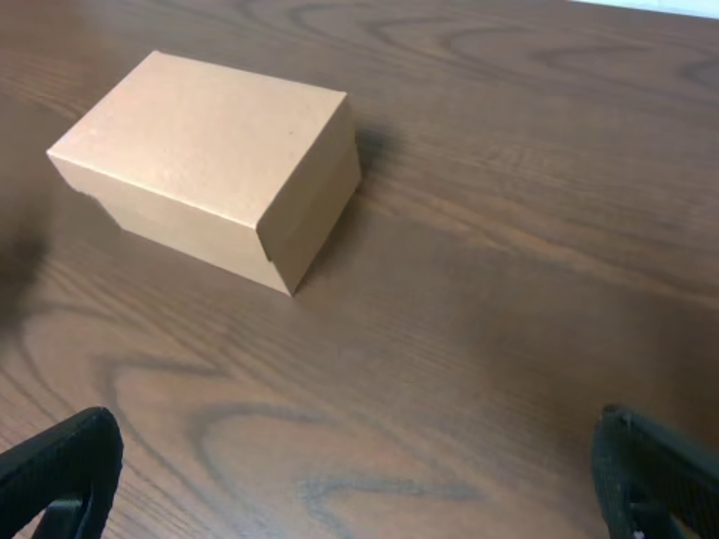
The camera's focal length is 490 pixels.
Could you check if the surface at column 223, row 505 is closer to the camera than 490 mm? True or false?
True.

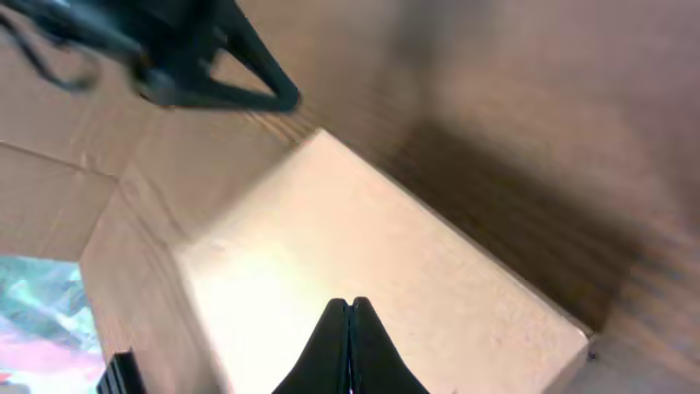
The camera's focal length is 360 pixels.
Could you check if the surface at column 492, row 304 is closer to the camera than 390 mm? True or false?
True.

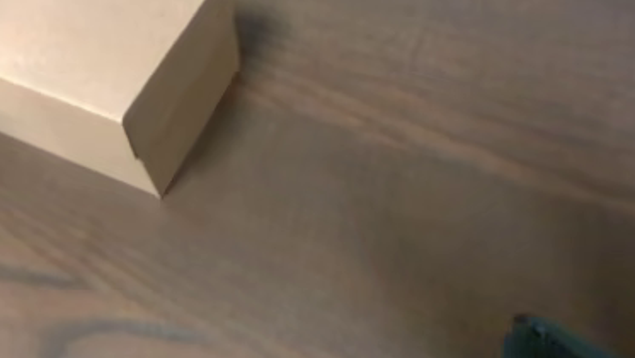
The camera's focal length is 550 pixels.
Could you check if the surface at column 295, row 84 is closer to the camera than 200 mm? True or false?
False.

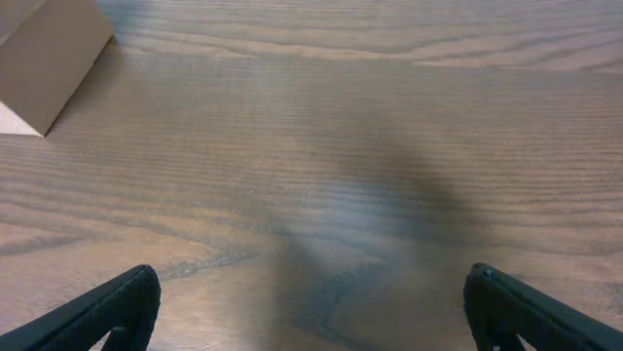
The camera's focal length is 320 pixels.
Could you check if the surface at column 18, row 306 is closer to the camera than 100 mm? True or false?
False.

